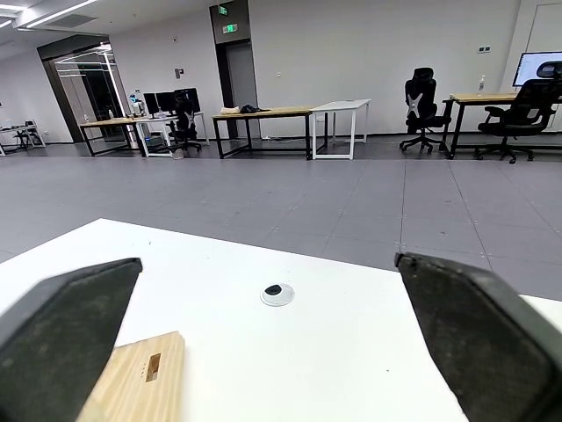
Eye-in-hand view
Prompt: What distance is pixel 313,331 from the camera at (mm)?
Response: 350 mm

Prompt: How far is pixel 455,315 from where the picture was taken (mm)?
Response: 69 mm

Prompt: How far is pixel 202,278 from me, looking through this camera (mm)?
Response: 470 mm

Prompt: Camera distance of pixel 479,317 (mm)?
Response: 61 mm

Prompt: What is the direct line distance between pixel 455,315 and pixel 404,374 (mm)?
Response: 271 mm

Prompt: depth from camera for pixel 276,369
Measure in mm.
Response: 311 mm

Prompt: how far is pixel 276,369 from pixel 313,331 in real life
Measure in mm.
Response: 69 mm

